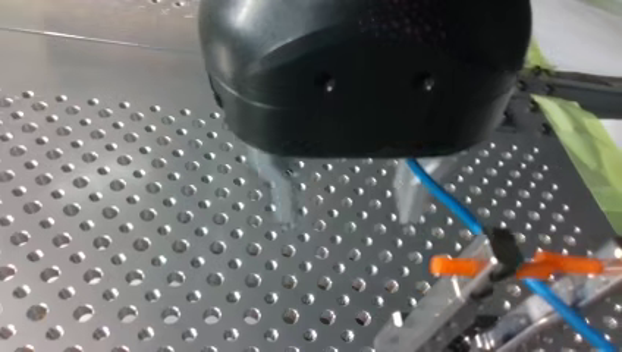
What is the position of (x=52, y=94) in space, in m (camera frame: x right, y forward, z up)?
(-0.177, 0.299, 0.064)

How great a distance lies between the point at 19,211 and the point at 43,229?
18 mm

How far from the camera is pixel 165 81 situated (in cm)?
33.1

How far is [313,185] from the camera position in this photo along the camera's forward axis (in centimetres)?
29.5

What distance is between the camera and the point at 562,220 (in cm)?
32.5

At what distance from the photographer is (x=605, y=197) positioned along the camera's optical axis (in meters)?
0.35

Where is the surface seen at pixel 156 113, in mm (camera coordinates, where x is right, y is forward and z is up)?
(-110, 308, 53)

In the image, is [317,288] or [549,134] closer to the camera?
[317,288]

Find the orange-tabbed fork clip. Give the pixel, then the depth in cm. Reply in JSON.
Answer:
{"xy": [515, 264], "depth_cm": 7.3}

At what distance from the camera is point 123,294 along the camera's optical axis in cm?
22.5

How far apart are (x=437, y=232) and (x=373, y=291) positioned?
0.07 m

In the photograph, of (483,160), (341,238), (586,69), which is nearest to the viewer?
(341,238)

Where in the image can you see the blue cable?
[451, 203]

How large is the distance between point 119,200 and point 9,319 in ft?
0.26

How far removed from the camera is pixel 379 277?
0.26 meters

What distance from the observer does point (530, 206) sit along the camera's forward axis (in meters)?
0.33

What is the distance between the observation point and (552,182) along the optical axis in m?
0.35

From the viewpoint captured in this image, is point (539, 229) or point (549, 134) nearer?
point (539, 229)

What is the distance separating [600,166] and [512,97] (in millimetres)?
95
